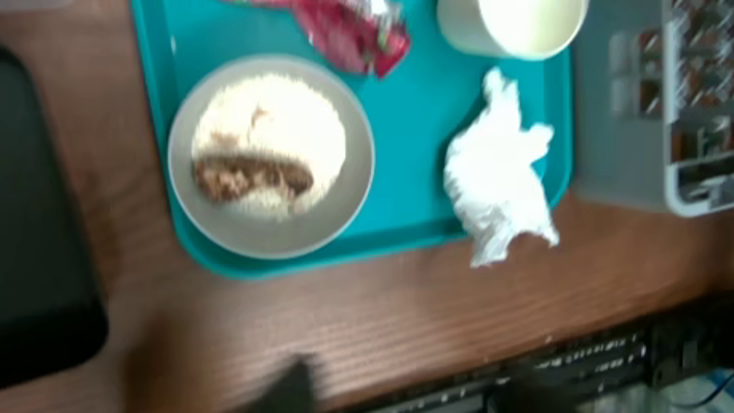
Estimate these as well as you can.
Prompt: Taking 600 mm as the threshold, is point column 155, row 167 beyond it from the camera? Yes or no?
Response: no

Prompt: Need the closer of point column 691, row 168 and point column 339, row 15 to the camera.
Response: point column 339, row 15

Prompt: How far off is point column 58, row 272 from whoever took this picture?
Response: about 338 mm

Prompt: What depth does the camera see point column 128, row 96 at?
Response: about 332 mm

